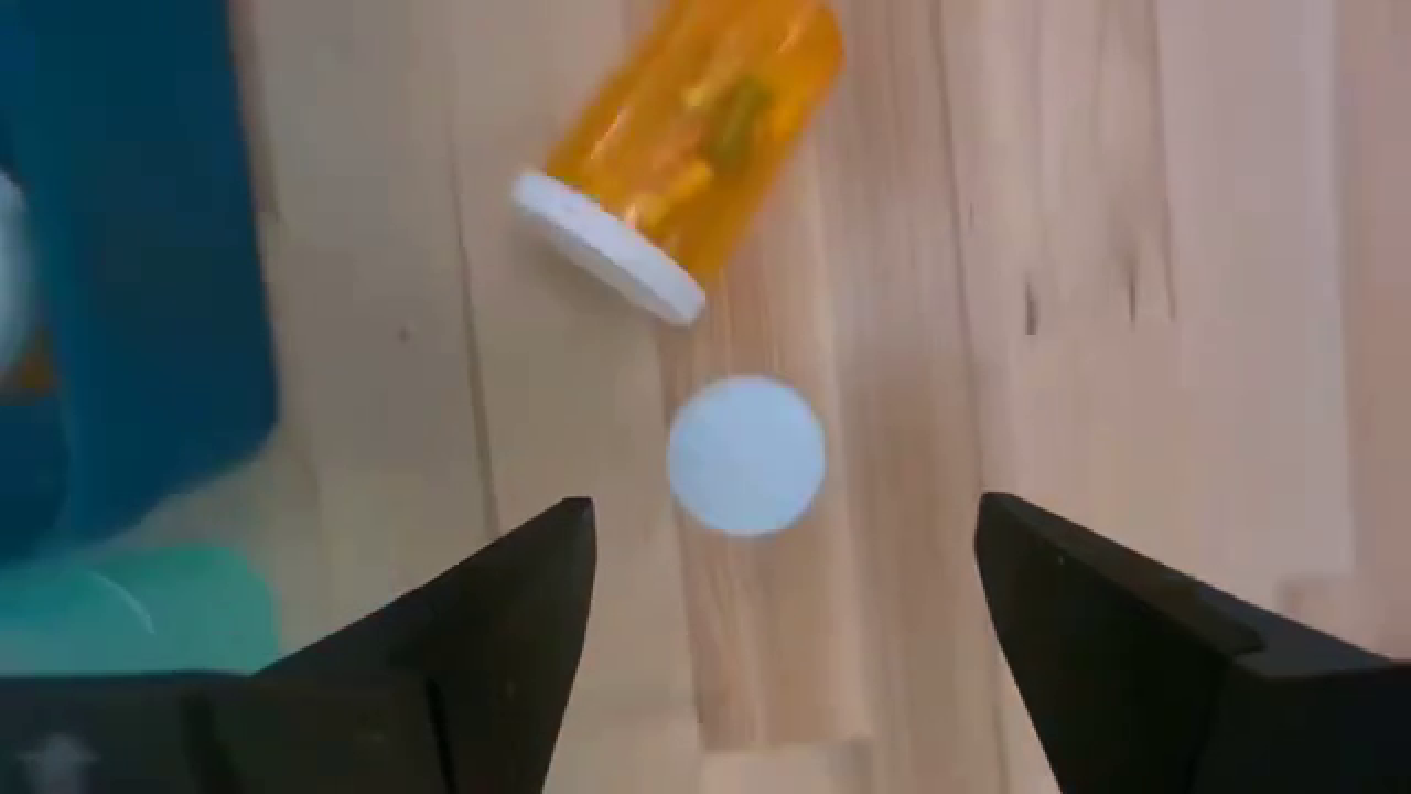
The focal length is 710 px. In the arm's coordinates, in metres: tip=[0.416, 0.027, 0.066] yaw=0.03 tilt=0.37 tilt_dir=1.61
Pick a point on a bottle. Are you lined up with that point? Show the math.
Bottle: pixel (644, 195)
Spot straight below the gripper: (776, 515)
Error right in the picture ≈ -0.023 m
Error up in the picture ≈ 0.058 m
Picture right, in the arm's axes = (cos(yaw), sin(yaw)) = (cos(0.03), sin(0.03)) = (1.000, 0.030)
Picture up, in the arm's axes = (-sin(yaw), cos(yaw)) = (-0.030, 1.000)
Move = error right * picture right + error up * picture up = -0.023 * (1.000, 0.030) + 0.058 * (-0.030, 1.000) = (-0.025, 0.057) m
Target = tip + move = (0.416, 0.027) + (-0.025, 0.057) = (0.391, 0.084) m
Distance to move = sqrt((-0.025)^2 + 0.057^2) = 0.062 m
Lined up (within 0.02 m)? 0.062 >= 0.02, so no
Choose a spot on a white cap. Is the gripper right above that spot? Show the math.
White cap: pixel (589, 234)
Spot straight below the gripper: (776, 515)
Error right in the picture ≈ -0.033 m
Error up in the picture ≈ 0.049 m
Picture right, in the arm's axes = (cos(yaw), sin(yaw)) = (cos(0.03), sin(0.03)) = (1.000, 0.030)
Picture up, in the arm's axes = (-sin(yaw), cos(yaw)) = (-0.030, 1.000)
Move = error right * picture right + error up * picture up = -0.033 * (1.000, 0.030) + 0.049 * (-0.030, 1.000) = (-0.034, 0.048) m
Target = tip + move = (0.416, 0.027) + (-0.034, 0.048) = (0.382, 0.075) m
Distance to move = sqrt((-0.034)^2 + 0.048^2) = 0.059 m
Lined up (within 0.02 m)? 0.059 >= 0.02, so no
